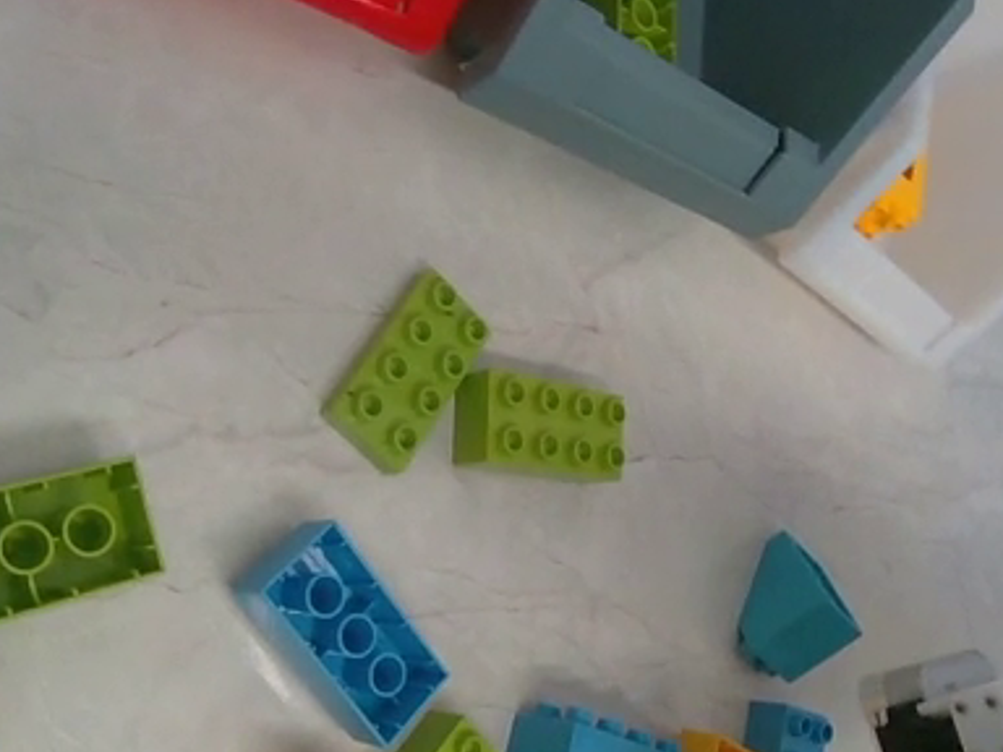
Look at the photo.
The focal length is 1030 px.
Input: Estimate the lime brick located at (539, 426)'s real width, not how big it looks in the image.
Output: 3.2 cm
Input: How far does the camera sit from the grey bin?
Output: 39.3 cm
